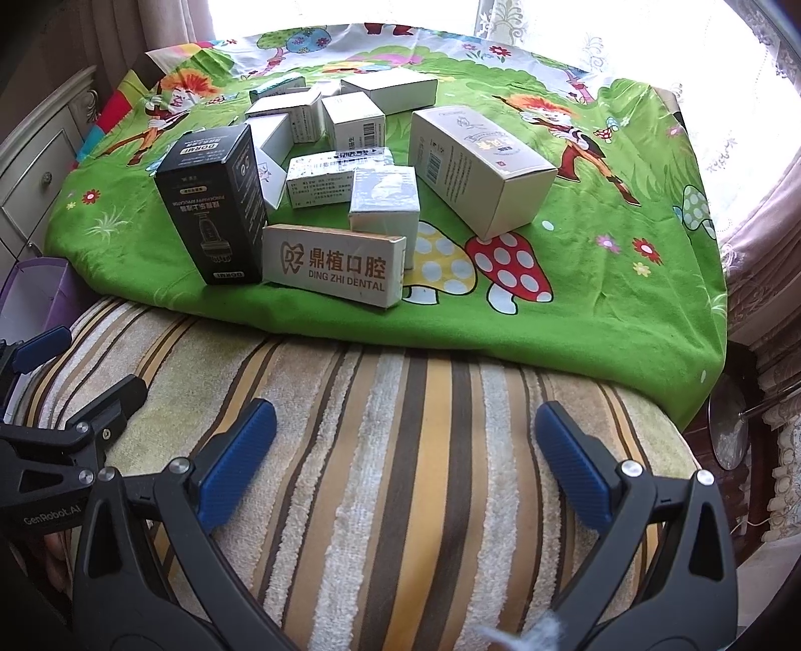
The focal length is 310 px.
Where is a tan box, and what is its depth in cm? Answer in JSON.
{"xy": [485, 173], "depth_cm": 15.8}
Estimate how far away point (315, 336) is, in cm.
14.6
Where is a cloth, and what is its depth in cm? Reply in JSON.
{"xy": [404, 512], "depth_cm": 7.8}
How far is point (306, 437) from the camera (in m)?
0.097
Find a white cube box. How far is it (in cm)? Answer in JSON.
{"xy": [385, 204], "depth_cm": 14.0}
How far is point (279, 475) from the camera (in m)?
0.084
